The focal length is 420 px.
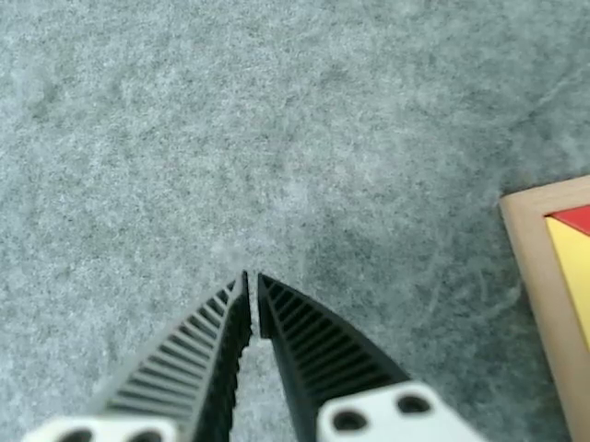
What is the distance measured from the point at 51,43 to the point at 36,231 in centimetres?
9.0

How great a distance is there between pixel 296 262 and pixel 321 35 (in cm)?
9.2

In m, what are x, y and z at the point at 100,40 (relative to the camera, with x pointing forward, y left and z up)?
(0.192, 0.090, 0.087)

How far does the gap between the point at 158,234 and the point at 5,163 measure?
87 mm

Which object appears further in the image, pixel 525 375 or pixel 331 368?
pixel 525 375

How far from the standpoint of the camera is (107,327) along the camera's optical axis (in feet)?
0.561

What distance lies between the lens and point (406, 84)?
158mm

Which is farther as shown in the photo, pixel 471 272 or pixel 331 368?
pixel 471 272

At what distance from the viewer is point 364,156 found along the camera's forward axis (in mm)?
158

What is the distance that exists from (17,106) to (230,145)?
0.363ft

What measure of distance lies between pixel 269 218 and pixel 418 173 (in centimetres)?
5.9

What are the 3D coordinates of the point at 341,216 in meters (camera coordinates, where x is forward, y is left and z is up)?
(0.157, -0.017, 0.004)

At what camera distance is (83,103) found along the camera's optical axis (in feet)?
0.621

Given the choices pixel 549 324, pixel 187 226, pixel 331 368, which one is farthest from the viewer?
pixel 187 226

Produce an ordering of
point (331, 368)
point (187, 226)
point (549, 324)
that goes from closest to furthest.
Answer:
point (331, 368) → point (549, 324) → point (187, 226)

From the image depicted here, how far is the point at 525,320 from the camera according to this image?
5.44 inches

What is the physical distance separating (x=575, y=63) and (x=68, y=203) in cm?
20.7

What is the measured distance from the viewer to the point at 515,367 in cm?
13.7

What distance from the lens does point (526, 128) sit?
0.146m

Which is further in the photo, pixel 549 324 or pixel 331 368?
pixel 549 324

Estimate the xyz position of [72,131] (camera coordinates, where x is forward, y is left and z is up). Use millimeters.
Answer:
(189, 101, 44)

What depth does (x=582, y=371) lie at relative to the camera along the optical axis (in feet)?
0.416

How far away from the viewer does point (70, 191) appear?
0.605 feet
